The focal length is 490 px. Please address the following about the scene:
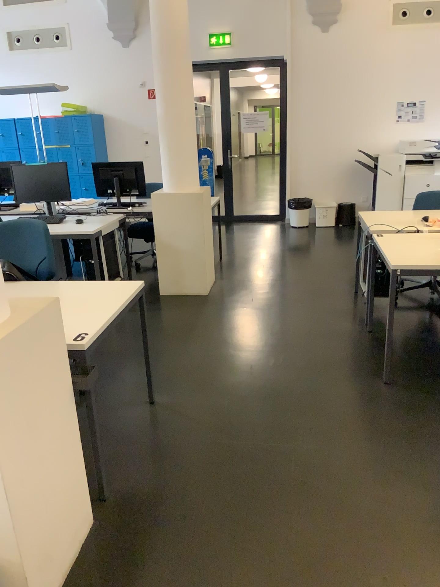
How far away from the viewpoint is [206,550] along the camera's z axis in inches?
70.7

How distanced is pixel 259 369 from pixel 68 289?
4.32 feet

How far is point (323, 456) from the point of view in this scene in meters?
2.28

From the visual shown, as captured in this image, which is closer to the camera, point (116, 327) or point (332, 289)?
point (116, 327)

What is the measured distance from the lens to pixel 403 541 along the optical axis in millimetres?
1799

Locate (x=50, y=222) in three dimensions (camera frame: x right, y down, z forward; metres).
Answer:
(-1.45, -0.56, 4.20)

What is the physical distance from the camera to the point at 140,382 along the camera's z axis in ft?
9.93

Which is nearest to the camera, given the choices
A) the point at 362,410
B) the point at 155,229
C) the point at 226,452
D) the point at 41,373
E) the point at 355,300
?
the point at 41,373

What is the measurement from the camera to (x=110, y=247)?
14.9 feet

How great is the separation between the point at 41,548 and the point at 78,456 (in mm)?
351

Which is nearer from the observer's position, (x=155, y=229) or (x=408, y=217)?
(x=408, y=217)

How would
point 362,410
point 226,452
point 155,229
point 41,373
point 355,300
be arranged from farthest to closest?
point 155,229 → point 355,300 → point 362,410 → point 226,452 → point 41,373

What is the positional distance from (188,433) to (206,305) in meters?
1.90

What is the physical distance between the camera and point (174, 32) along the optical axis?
4.06 m

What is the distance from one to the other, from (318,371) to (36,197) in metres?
3.14

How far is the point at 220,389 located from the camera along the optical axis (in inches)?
114

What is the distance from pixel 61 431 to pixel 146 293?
2856mm

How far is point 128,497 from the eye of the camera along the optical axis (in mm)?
2068

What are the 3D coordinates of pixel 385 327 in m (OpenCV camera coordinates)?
(1.00, 0.25, 2.93)

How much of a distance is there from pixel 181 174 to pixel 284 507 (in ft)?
10.2

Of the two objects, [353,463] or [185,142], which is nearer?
[353,463]

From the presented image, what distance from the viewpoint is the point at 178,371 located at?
124 inches

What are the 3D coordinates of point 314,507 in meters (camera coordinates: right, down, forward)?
(0.38, 0.89, 1.98)
